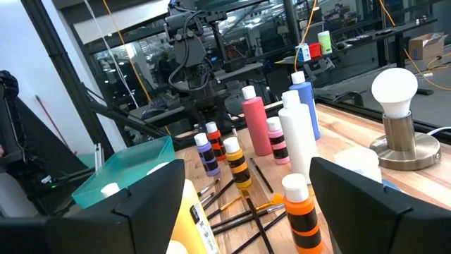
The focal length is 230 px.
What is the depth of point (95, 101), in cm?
68.9
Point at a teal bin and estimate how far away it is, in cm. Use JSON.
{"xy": [125, 168], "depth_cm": 71.0}
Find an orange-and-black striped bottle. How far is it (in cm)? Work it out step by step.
Position in the image: (235, 156)
Endpoints: (229, 137), (245, 188)
Apparent size = √((245 − 229)² + (188 − 137)²) = 53 px
Real size ≈ 10.4 cm
Distance = focal length × real size / apparent size = 230 × 10.4 / 53 = 45.1 cm
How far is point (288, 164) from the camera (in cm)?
48.4
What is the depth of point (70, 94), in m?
0.642
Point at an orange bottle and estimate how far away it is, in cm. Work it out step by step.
Position in the image: (298, 198)
Endpoints: (288, 217), (315, 211)
Apparent size = √((315 − 288)² + (217 − 211)²) = 28 px
Real size ≈ 3.1 cm
Distance = focal length × real size / apparent size = 230 × 3.1 / 28 = 25.5 cm
